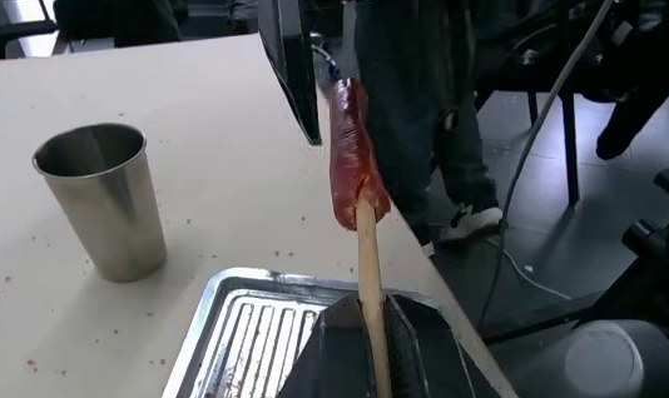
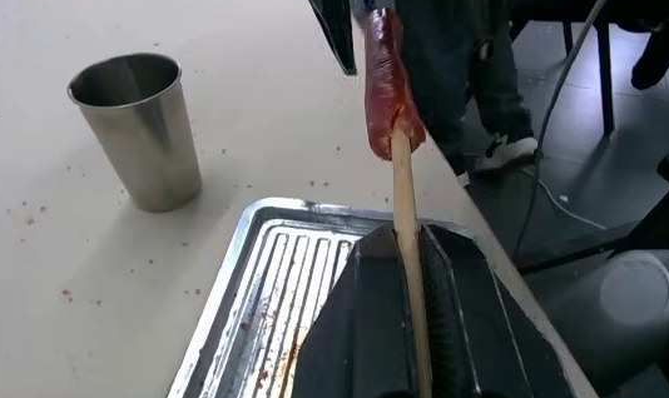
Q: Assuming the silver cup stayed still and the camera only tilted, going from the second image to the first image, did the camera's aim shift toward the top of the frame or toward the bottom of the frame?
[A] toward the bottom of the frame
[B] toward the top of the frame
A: [B]
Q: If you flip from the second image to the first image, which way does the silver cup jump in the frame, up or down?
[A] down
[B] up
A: [A]
